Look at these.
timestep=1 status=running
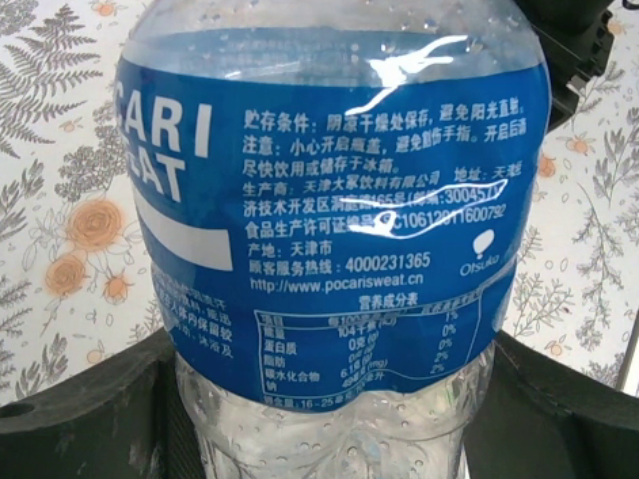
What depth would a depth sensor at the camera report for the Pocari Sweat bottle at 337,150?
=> about 2.3 inches
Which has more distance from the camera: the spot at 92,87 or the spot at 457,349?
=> the spot at 92,87
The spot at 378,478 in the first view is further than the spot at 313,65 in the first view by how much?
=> about 1.5 inches
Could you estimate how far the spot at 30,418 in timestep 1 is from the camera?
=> about 2.8 inches
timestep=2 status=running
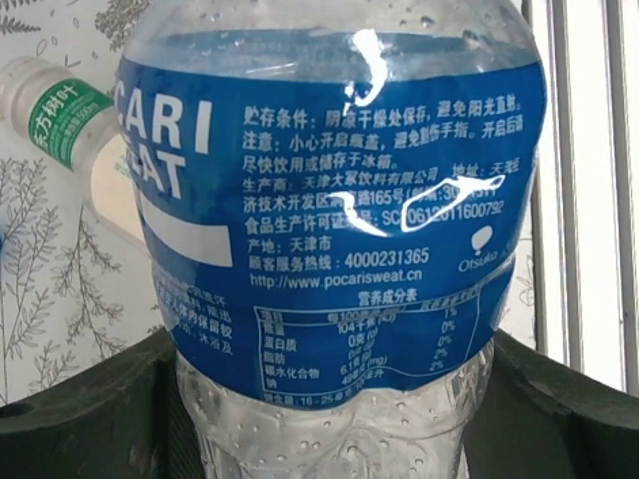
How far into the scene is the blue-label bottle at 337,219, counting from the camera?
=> about 2.6 inches
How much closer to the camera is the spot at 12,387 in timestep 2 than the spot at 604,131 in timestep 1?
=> 5.7 inches
